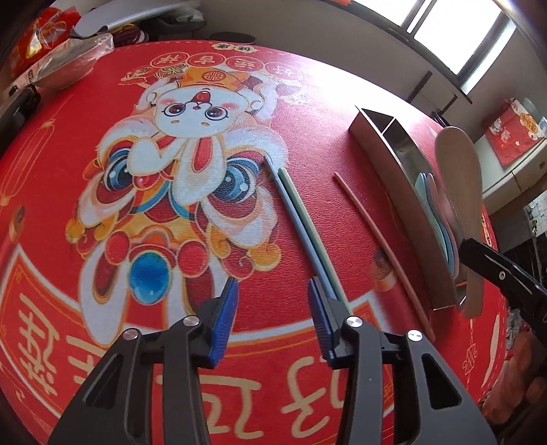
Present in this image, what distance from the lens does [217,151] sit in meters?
0.19

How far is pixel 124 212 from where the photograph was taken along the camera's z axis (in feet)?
0.47

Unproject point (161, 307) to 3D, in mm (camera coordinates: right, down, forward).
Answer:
(-77, 56, 126)

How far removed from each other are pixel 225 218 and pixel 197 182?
0.141 feet

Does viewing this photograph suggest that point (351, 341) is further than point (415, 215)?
No

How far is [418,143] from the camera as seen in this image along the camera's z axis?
13.19 inches

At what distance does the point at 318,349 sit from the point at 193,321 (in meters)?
0.11

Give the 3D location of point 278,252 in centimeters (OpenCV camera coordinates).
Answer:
(0.6, 1.9, 16.5)

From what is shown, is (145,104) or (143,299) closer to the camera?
(143,299)

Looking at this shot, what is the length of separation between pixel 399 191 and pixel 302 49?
1.11 metres

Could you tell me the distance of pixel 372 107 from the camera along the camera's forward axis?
1.099ft

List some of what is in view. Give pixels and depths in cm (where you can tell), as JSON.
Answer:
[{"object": "pink chopstick", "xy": [381, 237], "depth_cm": 19.2}, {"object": "red table", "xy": [102, 85]}]

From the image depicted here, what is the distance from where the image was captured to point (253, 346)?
13.1cm

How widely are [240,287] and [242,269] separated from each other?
1.4 cm

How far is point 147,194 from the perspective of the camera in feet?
0.51

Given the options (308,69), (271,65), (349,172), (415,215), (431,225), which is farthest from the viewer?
(308,69)

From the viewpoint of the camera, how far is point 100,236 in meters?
0.13

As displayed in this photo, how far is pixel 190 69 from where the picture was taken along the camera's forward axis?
25.2 centimetres
